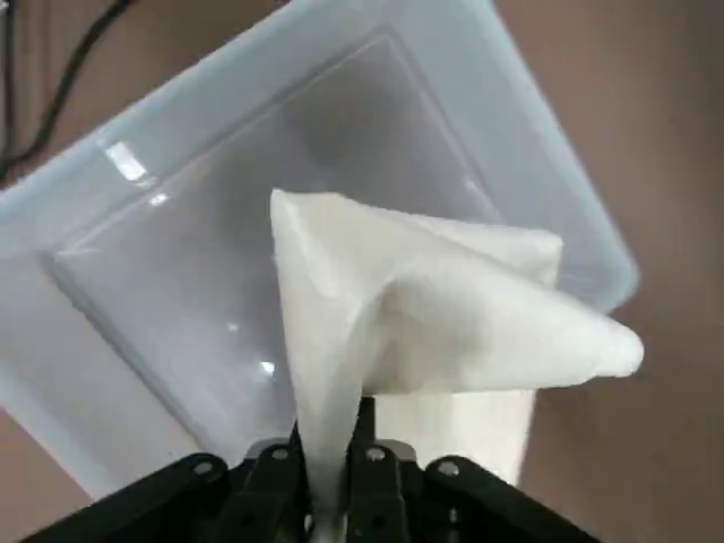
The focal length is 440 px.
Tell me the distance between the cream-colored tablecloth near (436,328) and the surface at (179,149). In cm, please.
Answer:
22.8cm
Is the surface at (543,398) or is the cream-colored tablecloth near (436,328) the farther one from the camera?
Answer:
the surface at (543,398)
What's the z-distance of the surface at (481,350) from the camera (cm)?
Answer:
15.2cm
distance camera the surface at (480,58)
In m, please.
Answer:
0.259m
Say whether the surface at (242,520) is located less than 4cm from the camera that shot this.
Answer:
no
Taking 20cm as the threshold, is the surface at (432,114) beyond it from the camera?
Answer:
yes
